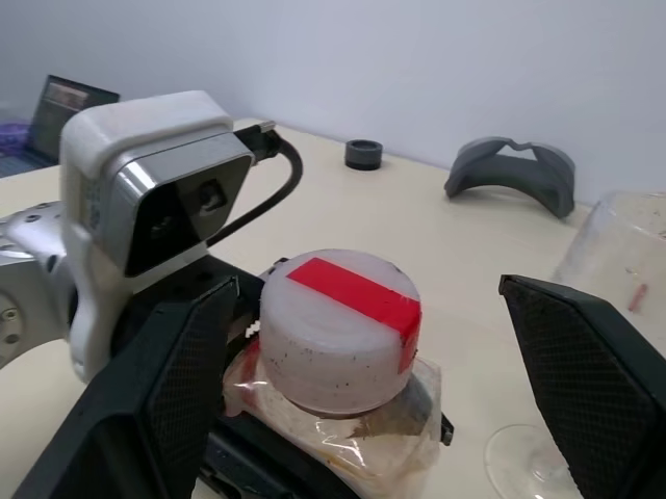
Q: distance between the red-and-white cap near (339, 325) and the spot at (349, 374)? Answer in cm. approx. 1.2 cm
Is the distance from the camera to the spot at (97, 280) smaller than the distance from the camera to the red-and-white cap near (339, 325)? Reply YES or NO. NO
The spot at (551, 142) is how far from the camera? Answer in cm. approx. 62.3 cm
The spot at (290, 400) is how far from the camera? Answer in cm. approx. 10.9 cm
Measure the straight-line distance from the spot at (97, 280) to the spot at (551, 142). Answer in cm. approx. 66.5 cm
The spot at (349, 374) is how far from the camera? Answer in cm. approx. 9.4 cm
